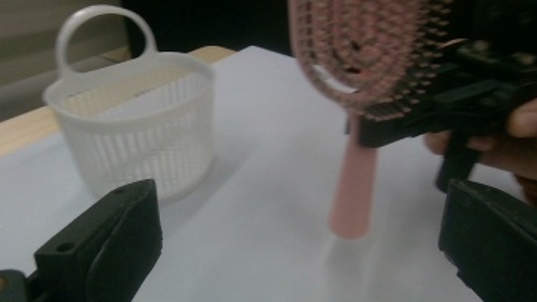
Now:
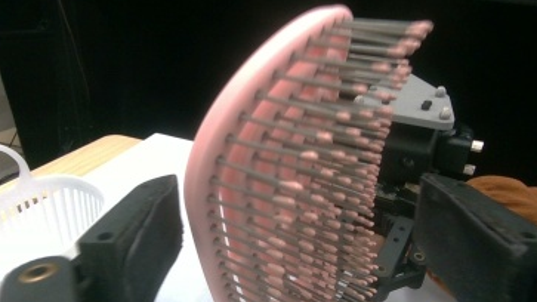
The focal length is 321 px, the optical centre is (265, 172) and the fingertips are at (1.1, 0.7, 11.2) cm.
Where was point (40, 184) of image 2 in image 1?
[161, 59]
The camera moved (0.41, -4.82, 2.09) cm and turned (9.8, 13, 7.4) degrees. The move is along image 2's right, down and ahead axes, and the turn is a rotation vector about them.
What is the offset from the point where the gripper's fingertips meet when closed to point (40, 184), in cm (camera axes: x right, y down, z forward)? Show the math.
In image 1: (161, 59)
Lens distortion: small
With the camera's turn undone = (161, 59) rotated by (-9.8, -13, -7.4) degrees = (68, 129)
Shift in y = 129 - 184 = -55 px
Pixels from centre = 129 - 172 = -43 px
Depth = (focal length * move down - pixels from centre * move ahead) / shift = (321 * (-4.82) - (-43) * 2.09) / (-55) = (-1547.22 - (-89.87)) / (-55) = -1457.35 / (-55) = 26.5 cm
Right of the camera = (x - centre x) * depth / focal length = (40 - 265) * 26.5 / 321 = -18.6 cm
Down from the camera = (y - centre y) * depth / focal length = (184 - 172) * 26.5 / 321 = 1.0 cm
Offset = (right, down, depth) - fingertips = (-18.6, 1.0, 26.5) - (1.1, 0.7, 11.2) = (-19.7, 0.3, 15.3) cm
Would the fingertips close on that exact spot? no
